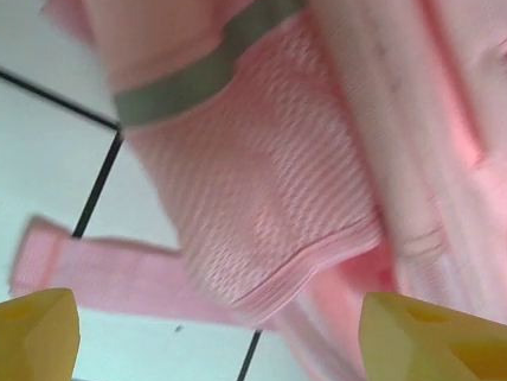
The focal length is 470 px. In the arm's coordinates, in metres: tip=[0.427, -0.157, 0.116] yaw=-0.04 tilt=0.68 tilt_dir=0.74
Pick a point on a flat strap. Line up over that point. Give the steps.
Flat strap: at (108, 277)
Spot straight below the gripper: (85, 227)
Offset right in the image: about 0.009 m
Offset up in the image: about -0.021 m
Image right, in the arm's axes = (cos(yaw), sin(yaw)) = (cos(-0.04), sin(-0.04)) = (0.999, -0.040)
Image up, in the arm's axes = (-sin(yaw), cos(yaw)) = (0.040, 0.999)
Move = offset right * image right + offset up * image up = 0.009 * (0.999, -0.040) + (-0.021) * (0.040, 0.999) = (0.008, -0.021) m
Goal = tip + move = (0.427, -0.157) + (0.008, -0.021) = (0.435, -0.178) m
Distance to move = sqrt(0.008^2 + (-0.021)^2) = 0.022 m
Already lined up (within 0.02 m)? 0.022 >= 0.02, so no
